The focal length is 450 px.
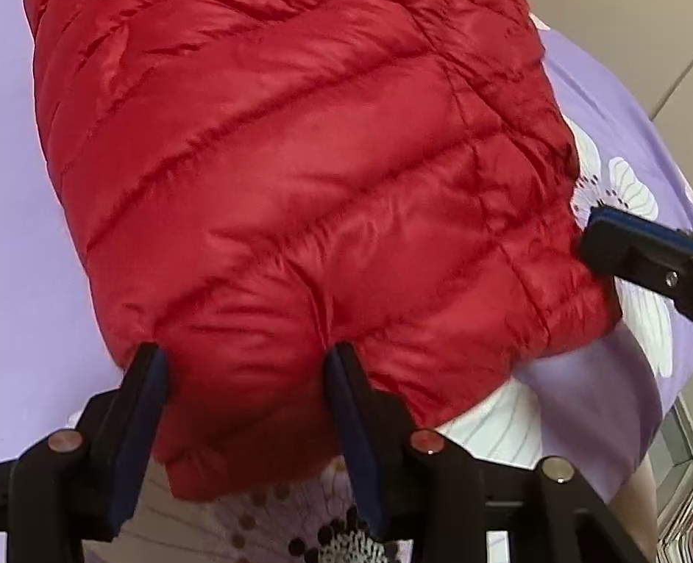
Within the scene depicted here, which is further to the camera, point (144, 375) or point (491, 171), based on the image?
point (491, 171)

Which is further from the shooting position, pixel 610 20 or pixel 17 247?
pixel 610 20

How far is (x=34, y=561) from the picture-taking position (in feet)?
0.144

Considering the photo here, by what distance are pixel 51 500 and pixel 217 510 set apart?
4.54 inches

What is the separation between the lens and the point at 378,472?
0.259 ft

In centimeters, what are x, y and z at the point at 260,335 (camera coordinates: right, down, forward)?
(-2.4, 1.5, 12.8)

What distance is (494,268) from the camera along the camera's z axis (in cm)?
16.4

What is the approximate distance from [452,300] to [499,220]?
0.124 feet

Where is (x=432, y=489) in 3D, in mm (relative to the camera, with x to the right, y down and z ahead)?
(16, 35, 72)

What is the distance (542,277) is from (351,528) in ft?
0.411

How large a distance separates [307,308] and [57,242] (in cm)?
14.4

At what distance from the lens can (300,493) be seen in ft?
0.566

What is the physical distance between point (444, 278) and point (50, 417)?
16.3 centimetres

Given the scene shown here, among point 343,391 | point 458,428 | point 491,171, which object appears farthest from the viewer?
point 458,428

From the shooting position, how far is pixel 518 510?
7.6 centimetres

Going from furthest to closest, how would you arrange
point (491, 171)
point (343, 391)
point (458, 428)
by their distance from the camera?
point (458, 428), point (491, 171), point (343, 391)

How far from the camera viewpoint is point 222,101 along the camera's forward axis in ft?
0.431

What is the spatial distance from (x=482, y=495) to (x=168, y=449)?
0.341 ft

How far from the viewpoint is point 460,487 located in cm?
7.2

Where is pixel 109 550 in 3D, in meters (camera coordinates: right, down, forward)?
(-0.082, 0.105, 0.134)

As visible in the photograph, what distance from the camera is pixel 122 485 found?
0.071 meters

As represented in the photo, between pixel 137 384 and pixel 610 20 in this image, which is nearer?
pixel 137 384

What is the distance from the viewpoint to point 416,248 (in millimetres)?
147
